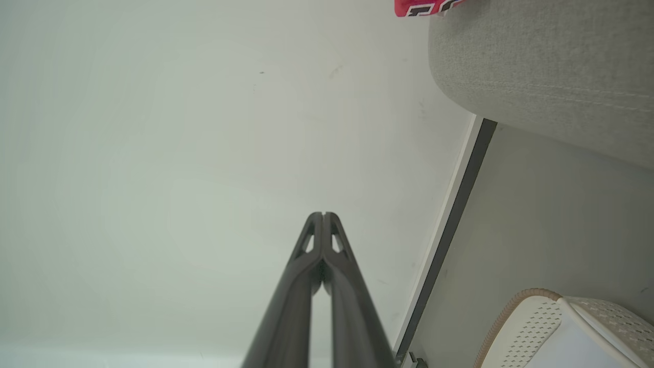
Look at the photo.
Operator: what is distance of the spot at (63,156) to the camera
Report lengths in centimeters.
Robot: roughly 61 cm
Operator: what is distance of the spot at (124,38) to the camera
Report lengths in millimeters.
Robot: roughly 509 mm
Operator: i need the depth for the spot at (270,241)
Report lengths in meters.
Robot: roughly 0.74 m
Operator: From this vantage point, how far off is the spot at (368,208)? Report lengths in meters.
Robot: roughly 0.71 m
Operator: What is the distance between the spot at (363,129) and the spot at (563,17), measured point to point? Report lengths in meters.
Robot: roughly 0.47 m
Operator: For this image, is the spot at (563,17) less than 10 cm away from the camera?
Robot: no
